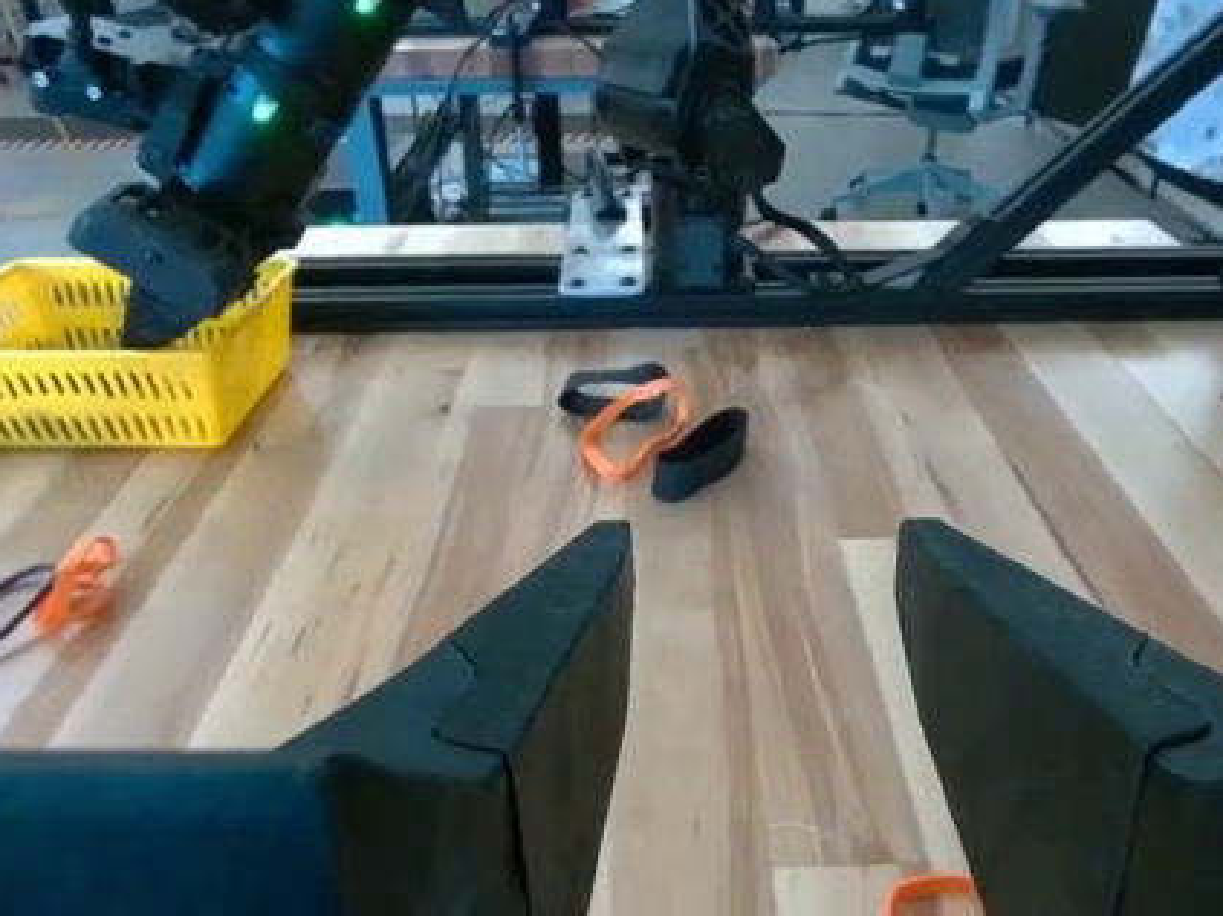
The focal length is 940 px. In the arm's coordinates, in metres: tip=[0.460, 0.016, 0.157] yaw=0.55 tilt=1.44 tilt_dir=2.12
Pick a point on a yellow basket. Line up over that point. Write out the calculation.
Yellow basket: at (21, 371)
Where the gripper would land: below the image
Gap right in the image ≈ -0.306 m
Gap up in the image ≈ 0.277 m
Image right, in the arm's axes = (cos(yaw), sin(yaw)) = (cos(0.55), sin(0.55)) = (0.853, 0.523)
Image up, in the arm's axes = (-sin(yaw), cos(yaw)) = (-0.523, 0.853)
Move = gap right × image right + gap up × image up = -0.306 × (0.853, 0.523) + 0.277 × (-0.523, 0.853) = (-0.406, 0.076) m
New position = tip + move = (0.460, 0.016) + (-0.406, 0.076) = (0.054, 0.092) m
Length of the move = √((-0.406)² + 0.076²) = 0.413 m
Lined up already (within 0.02 m)? 0.413 ≥ 0.02, so no
